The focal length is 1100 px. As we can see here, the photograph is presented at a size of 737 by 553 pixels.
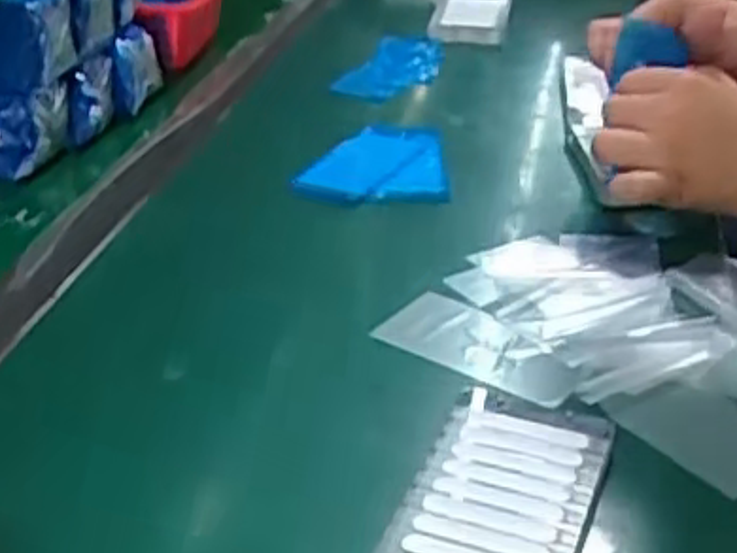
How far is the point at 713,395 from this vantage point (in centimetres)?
51.1

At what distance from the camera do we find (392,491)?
44.7 cm

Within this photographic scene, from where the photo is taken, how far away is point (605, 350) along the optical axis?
0.537 metres

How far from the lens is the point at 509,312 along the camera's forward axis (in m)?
0.567

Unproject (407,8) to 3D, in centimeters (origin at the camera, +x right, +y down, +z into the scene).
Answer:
(4.3, -30.1, 123.1)

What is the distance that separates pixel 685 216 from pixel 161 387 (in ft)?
1.033

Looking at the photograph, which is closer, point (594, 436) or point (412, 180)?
point (594, 436)

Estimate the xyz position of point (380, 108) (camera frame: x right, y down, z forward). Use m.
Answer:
(0.009, -0.124, 0.808)

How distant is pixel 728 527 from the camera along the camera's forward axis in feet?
1.481

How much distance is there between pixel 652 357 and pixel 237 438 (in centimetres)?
20.3

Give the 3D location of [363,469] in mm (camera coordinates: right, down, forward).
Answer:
(-2, 79, 455)

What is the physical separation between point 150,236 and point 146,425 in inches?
7.74

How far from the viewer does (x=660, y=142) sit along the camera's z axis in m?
0.621

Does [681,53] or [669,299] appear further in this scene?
[681,53]

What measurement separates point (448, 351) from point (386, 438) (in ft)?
0.259

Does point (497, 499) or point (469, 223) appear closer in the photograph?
point (497, 499)

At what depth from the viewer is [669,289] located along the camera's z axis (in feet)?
1.909

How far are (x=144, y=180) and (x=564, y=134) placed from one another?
28.3 cm

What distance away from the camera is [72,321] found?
546 millimetres

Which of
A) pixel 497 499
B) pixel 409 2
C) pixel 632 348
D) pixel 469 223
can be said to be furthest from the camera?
pixel 409 2

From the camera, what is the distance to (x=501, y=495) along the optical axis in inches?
16.96

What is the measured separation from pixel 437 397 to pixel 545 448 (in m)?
0.058

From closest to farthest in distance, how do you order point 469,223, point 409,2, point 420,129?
1. point 469,223
2. point 420,129
3. point 409,2
